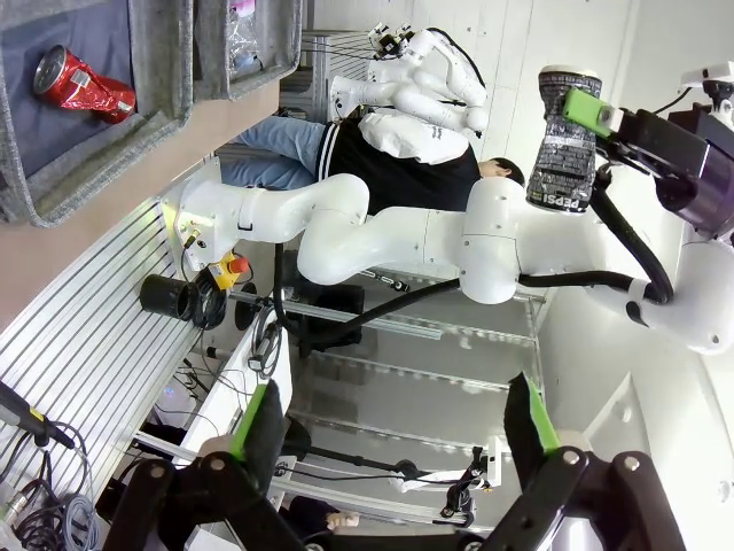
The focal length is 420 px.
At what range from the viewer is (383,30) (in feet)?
5.221

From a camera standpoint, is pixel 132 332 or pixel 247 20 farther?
pixel 132 332

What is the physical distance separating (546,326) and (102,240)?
385.8 centimetres

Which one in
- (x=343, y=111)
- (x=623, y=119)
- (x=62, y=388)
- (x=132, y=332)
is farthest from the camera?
(x=343, y=111)

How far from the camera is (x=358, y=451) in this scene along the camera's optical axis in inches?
115.46

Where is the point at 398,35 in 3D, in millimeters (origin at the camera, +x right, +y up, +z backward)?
(130, 1052, -1563)

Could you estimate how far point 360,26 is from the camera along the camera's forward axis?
2.942m

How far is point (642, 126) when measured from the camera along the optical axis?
8.36 inches

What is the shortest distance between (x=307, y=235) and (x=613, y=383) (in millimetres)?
2385

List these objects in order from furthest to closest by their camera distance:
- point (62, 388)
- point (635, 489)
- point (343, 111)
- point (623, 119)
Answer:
point (343, 111) → point (62, 388) → point (623, 119) → point (635, 489)

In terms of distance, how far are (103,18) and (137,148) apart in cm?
16.8

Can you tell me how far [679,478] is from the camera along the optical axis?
1.355m

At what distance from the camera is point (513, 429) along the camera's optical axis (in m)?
0.121

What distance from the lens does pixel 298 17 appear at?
0.700m

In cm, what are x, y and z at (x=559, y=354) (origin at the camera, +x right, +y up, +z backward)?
(164.3, -62.5, -329.5)

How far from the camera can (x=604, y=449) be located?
213.4 cm

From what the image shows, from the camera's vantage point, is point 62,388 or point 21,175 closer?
point 21,175

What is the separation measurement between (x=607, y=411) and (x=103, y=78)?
2.803m

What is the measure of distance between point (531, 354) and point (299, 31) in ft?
11.263

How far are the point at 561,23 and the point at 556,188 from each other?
10.993ft

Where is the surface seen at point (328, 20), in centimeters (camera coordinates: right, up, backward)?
(-32.4, 213.6, -293.5)

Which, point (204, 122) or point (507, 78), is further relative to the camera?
point (507, 78)

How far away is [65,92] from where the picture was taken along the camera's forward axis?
292mm
